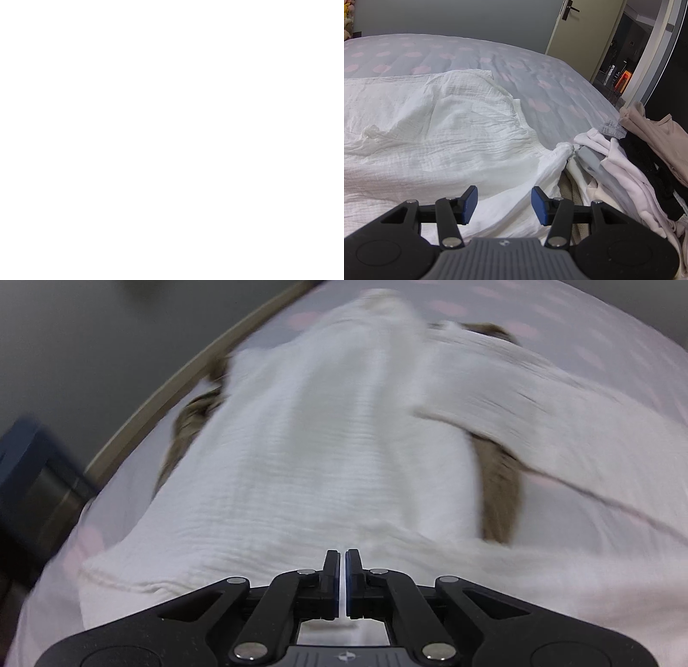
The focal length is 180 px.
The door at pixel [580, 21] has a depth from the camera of 1.615 metres.
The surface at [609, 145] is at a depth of 0.245 metres.
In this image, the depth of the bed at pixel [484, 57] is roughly 0.752 metres.
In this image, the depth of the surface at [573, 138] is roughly 0.460 metres.
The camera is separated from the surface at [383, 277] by 0.029 metres.
